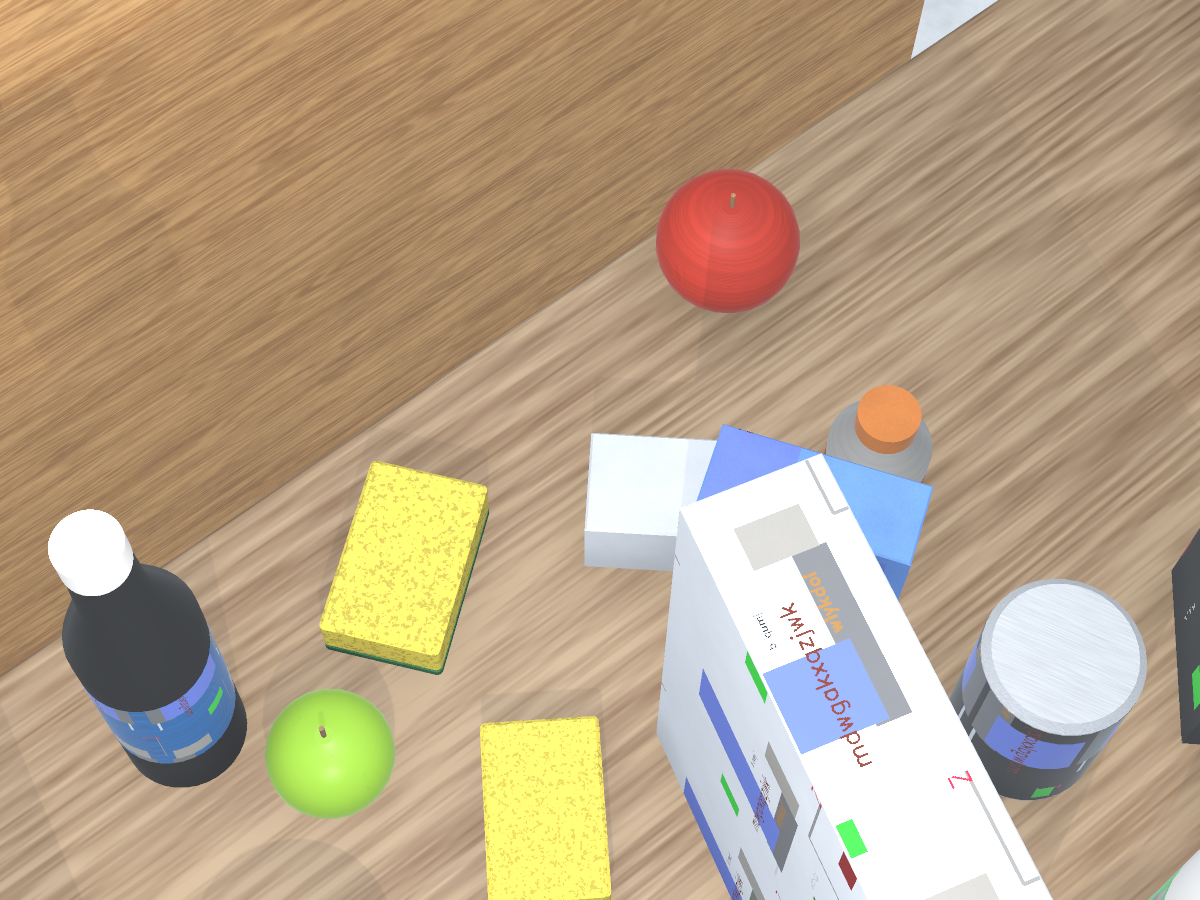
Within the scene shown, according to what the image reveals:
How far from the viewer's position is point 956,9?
228.6 centimetres

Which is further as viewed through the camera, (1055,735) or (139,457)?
(139,457)

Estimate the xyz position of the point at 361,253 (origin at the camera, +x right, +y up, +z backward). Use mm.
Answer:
(-187, 154, -1660)

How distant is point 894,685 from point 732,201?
0.384m

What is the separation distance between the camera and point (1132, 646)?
37.16 inches

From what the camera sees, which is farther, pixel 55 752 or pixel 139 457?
pixel 139 457

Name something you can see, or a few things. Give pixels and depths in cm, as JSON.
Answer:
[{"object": "bottle", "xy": [145, 655], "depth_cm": 88.7}, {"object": "block", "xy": [640, 497], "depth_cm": 104.2}]

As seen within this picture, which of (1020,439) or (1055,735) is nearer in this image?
(1055,735)

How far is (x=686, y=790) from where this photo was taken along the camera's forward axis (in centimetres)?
101.4

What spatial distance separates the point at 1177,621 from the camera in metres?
1.060

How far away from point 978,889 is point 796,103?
133.9 centimetres

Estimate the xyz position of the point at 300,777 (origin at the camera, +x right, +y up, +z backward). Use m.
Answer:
(-0.138, -0.151, -0.977)

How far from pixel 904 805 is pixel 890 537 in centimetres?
16.6

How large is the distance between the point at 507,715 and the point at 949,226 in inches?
14.50

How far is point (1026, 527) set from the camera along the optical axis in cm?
108.8

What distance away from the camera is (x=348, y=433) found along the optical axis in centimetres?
188.8

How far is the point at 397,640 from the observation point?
1.026 metres

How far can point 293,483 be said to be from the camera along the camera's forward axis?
109.5 centimetres
